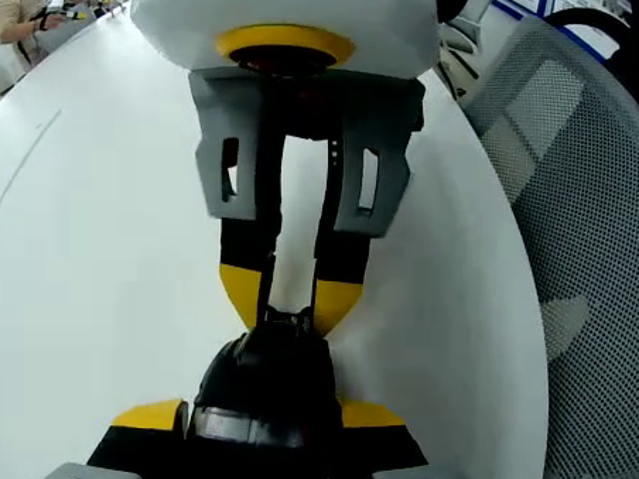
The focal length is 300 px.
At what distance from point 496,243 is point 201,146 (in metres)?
0.216

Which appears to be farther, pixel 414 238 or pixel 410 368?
pixel 414 238

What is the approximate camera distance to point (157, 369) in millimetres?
149

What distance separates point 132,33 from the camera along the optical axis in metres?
0.543

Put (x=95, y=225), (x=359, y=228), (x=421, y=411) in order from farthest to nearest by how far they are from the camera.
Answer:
(x=95, y=225)
(x=421, y=411)
(x=359, y=228)

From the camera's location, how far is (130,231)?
20.2 cm

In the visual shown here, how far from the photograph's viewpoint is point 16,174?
0.830ft

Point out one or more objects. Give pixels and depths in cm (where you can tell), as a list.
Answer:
- black tape measure (260, 435): 6.7 cm
- mesh chair (612, 274)

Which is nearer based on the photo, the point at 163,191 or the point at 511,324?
the point at 511,324

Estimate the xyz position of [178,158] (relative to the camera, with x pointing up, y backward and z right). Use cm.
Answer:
(7.6, -24.4, -12.5)

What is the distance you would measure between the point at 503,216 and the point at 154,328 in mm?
281

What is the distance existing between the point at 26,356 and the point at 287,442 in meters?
0.235

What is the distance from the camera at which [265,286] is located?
145 millimetres

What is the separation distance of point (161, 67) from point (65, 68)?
46.9 cm

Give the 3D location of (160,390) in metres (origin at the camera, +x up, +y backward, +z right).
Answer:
(-0.090, -0.142, -0.091)

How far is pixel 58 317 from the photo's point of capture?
0.158m

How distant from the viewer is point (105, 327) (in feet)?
0.524

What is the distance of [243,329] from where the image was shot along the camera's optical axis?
0.168 metres
